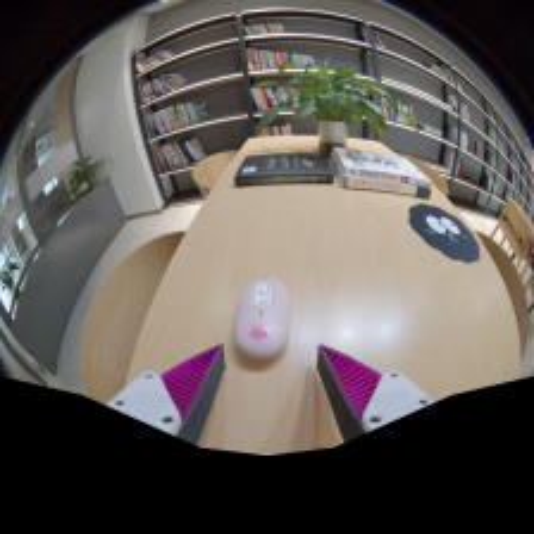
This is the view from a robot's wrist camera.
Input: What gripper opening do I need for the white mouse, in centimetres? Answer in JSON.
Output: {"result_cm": 5.3}
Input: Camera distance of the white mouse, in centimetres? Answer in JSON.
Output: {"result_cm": 20.4}
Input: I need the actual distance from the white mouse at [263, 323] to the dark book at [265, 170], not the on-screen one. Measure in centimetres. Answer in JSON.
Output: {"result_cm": 41.8}
